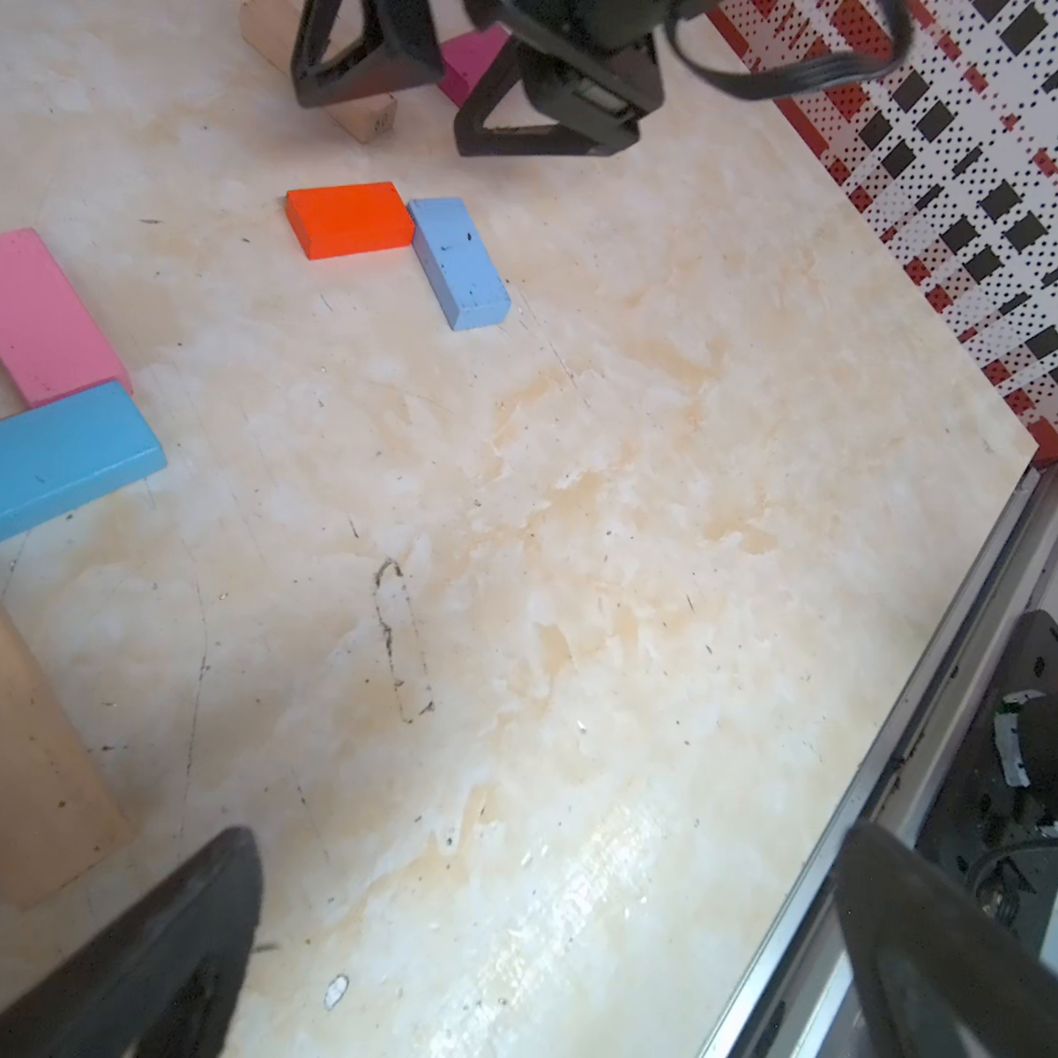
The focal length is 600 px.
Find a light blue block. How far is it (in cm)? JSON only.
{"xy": [54, 457], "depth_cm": 18.4}
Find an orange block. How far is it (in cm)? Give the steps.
Location: (353, 218)
Opposite edges: (292, 227), (405, 210)
Apparent span = √((405 − 292)² + (227 − 210)²) = 114 px
True span ≈ 5.2 cm
Depth = focal length × true span ÷ apparent span = 600 × 5.2 ÷ 114 = 27.4 cm
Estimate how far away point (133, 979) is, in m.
0.069
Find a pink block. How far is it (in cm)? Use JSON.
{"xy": [59, 358], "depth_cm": 19.4}
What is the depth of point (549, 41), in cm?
18.5
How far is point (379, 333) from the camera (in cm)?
26.5
